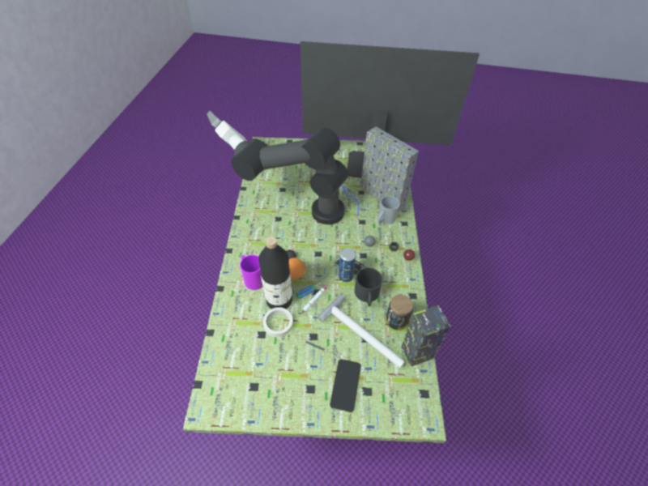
In the real scene, the jar at <399, 312> and the can at <347, 264> are separated by 0.23 metres, point to point.
Going straight from the mug at <388, 214> to the box at <387, 167> covers 0.17 metres.
For the jar at <399, 312> versus the box at <387, 167>, the deeper object is the box.
The z-distance from the camera to the surface at <615, 328> is 2.33 metres.
Measured from the camera, the mug at <388, 214> is 1.53 metres away.
